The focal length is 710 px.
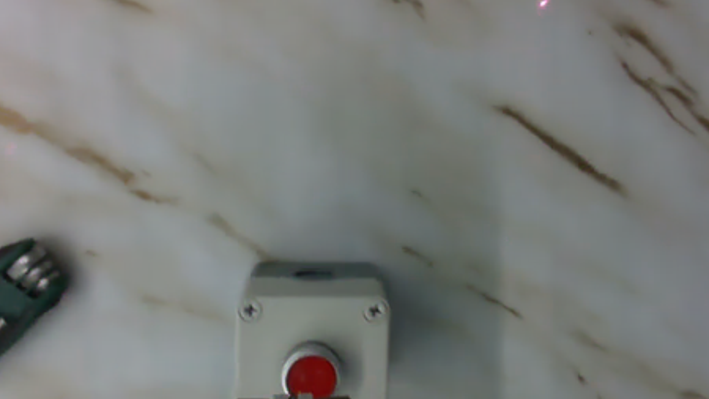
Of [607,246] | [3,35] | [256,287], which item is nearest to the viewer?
[256,287]

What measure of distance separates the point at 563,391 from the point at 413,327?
9.7cm

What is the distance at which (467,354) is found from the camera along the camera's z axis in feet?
1.392

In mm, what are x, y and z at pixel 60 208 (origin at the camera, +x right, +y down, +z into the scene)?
(-170, 5, 401)

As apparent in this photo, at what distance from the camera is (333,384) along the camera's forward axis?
0.328 m

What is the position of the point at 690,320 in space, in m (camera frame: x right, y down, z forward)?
(0.195, 0.071, 0.429)

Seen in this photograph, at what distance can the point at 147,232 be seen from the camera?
406 millimetres

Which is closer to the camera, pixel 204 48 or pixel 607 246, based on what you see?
pixel 204 48

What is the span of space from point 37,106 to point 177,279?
0.126 m

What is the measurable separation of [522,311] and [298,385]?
0.157 metres

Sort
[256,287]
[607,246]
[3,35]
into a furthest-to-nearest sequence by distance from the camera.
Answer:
1. [607,246]
2. [3,35]
3. [256,287]

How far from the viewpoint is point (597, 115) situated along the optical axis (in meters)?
0.411

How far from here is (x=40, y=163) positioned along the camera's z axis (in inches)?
15.66

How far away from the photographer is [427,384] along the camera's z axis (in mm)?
425

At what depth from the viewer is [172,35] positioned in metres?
0.393

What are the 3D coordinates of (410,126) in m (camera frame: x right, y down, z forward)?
(0.031, -0.041, 0.406)

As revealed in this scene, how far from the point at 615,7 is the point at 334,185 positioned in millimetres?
181

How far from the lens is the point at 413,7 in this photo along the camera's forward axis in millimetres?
398

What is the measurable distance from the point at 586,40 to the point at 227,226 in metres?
0.226

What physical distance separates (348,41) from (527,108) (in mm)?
106

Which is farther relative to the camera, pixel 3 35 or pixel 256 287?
pixel 3 35

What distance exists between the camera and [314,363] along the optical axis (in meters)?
0.327
